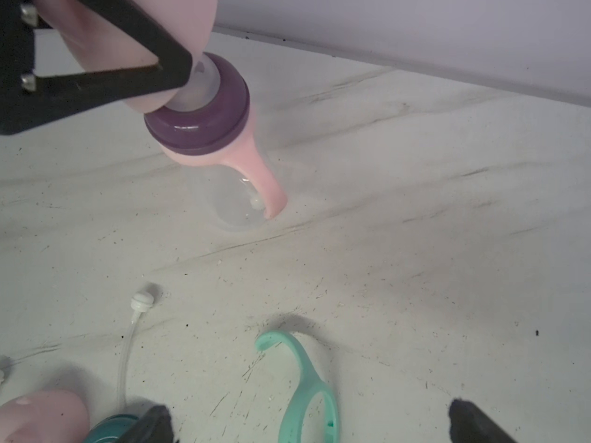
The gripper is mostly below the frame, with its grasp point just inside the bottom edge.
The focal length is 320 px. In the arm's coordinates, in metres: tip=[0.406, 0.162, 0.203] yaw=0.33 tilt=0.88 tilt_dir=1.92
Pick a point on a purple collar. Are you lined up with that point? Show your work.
Purple collar: pixel (204, 114)
Where the gripper would land, going straight down: (315, 403)
Gap right in the picture ~ -0.065 m
Gap up in the picture ~ 0.147 m
Picture right, in the arm's axes = (cos(yaw), sin(yaw)) = (cos(0.33), sin(0.33)) = (0.946, 0.324)
Picture up, in the arm's axes = (-sin(yaw), cos(yaw)) = (-0.324, 0.946)
Move = gap right * picture right + gap up * picture up = -0.065 * (0.946, 0.324) + 0.147 * (-0.324, 0.946) = (-0.109, 0.118) m
New position = tip + move = (0.406, 0.162) + (-0.109, 0.118) = (0.297, 0.280) m
Distance to move = sqrt((-0.109)**2 + 0.118**2) = 0.161 m
Lined up (within 0.02 m)? 0.161 >= 0.02, so no
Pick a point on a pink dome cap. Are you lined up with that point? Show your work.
Pink dome cap: pixel (178, 3)
Where the gripper would land, going straight down: (315, 403)
Gap right in the picture ~ -0.060 m
Gap up in the picture ~ 0.157 m
Picture right, in the arm's axes = (cos(yaw), sin(yaw)) = (cos(0.33), sin(0.33)) = (0.946, 0.324)
Picture up, in the arm's axes = (-sin(yaw), cos(yaw)) = (-0.324, 0.946)
Move = gap right * picture right + gap up * picture up = -0.060 * (0.946, 0.324) + 0.157 * (-0.324, 0.946) = (-0.108, 0.129) m
New position = tip + move = (0.406, 0.162) + (-0.108, 0.129) = (0.298, 0.291) m
Distance to move = sqrt((-0.108)**2 + 0.129**2) = 0.168 m
Lined up (within 0.02 m)? 0.168 >= 0.02, so no
